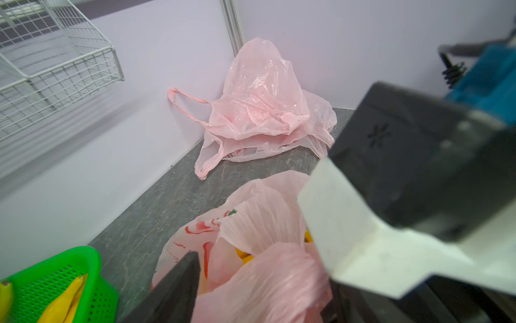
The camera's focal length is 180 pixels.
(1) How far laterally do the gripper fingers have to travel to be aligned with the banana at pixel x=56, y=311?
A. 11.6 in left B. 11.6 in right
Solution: A
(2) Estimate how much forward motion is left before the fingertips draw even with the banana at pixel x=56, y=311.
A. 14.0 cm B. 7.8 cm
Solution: B
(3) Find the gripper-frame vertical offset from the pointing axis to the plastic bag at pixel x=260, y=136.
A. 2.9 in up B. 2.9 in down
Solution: B
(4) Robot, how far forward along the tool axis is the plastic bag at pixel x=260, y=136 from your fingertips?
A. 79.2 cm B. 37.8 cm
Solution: B
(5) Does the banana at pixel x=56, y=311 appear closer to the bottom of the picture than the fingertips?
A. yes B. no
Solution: A
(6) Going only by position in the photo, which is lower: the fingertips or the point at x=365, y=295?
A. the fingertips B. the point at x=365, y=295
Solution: B
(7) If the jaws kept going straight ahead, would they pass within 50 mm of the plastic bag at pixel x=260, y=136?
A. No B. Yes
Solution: A
